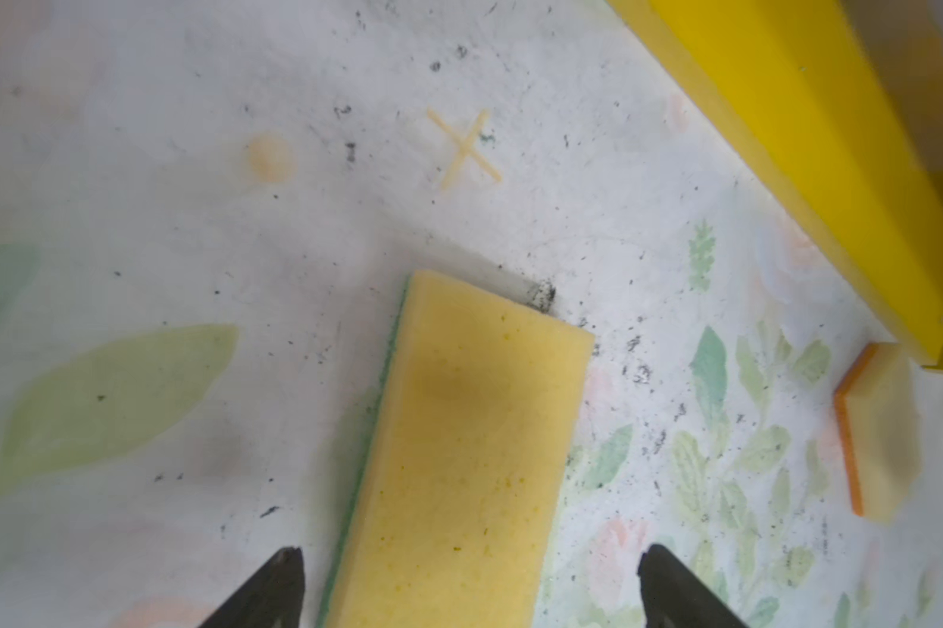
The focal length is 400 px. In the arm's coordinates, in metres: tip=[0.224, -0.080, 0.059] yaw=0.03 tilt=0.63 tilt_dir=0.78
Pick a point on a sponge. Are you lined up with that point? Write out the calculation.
Sponge: pixel (435, 583)
Going straight down, the gripper lands at: (424, 520)
Error right in the picture: about 0.004 m
Error up in the picture: about -0.021 m
Picture right, in the arm's axes = (cos(yaw), sin(yaw)) = (cos(0.03), sin(0.03)) = (1.000, 0.030)
Picture up, in the arm's axes = (-sin(yaw), cos(yaw)) = (-0.030, 1.000)
Move = error right * picture right + error up * picture up = 0.004 * (1.000, 0.030) + (-0.021) * (-0.030, 1.000) = (0.005, -0.021) m
New position = tip + move = (0.224, -0.080) + (0.005, -0.021) = (0.229, -0.101) m
Distance to move = sqrt(0.005^2 + (-0.021)^2) = 0.022 m
Lined up (within 0.02 m)? 0.022 >= 0.02, so no
